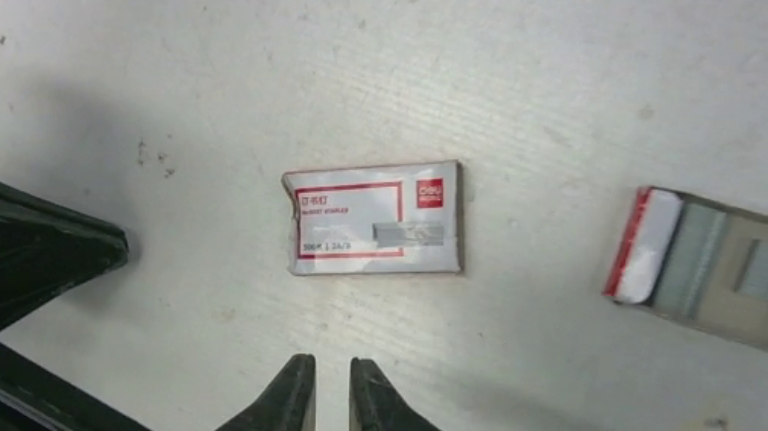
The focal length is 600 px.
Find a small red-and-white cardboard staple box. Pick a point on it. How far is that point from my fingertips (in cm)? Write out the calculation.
Where the fingertips would meet: pixel (331, 369), depth: about 14.9 cm
Small red-and-white cardboard staple box: pixel (375, 219), depth: about 22.2 cm
Ahead = object depth - fingertip depth = 22.2 - 14.9 = 7.3 cm
Right of the fingertips: about 1.5 cm
Down from the fingertips: about -4.6 cm
Distance = sqrt(ahead^2 + right^2 + down^2) = sqrt(7.3^2 + 1.5^2 + (-4.6)^2) = 8.8 cm
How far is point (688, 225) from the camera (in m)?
0.191
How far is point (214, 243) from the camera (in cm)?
25.3
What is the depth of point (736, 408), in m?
0.192
